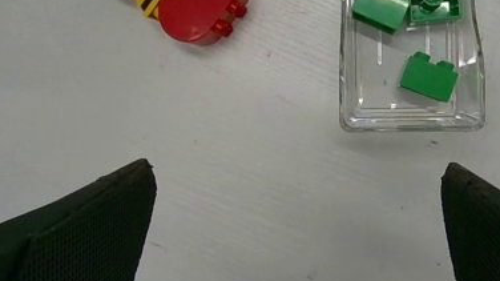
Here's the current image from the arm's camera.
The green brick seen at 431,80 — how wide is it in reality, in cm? About 2.0 cm, judging by the image.
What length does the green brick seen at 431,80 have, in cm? Around 3.1 cm long.
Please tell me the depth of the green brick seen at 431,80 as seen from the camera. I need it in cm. About 32.0 cm.
